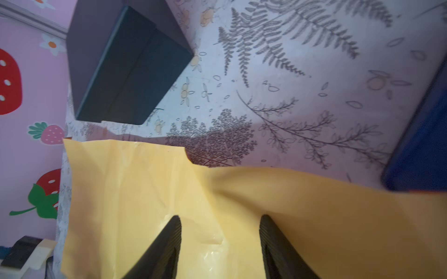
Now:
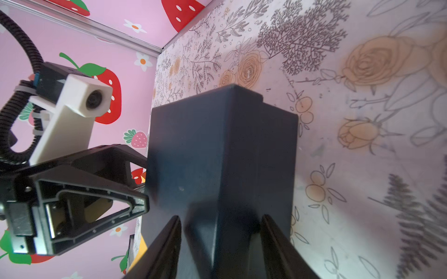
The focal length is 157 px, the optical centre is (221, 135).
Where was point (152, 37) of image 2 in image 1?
[64, 17]
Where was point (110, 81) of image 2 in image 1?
[3, 62]
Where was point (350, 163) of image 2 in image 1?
[206, 34]
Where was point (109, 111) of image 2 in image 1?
[2, 98]
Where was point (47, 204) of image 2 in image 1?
out of view
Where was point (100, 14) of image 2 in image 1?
out of view
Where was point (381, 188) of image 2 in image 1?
[217, 37]
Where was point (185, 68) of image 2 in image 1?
hidden
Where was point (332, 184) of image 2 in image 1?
[201, 51]
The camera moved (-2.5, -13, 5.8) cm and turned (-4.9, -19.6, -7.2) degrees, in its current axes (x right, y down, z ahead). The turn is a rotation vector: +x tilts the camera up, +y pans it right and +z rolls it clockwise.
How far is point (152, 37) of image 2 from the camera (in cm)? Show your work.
In image 1: (64, 17)
Lens distortion: small, but non-square pixels can throw off triangulation
Estimated depth ~ 51.1 cm
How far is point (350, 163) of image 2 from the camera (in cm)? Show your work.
In image 1: (206, 34)
Lens distortion: small, but non-square pixels can throw off triangulation
Estimated depth ~ 9.6 cm
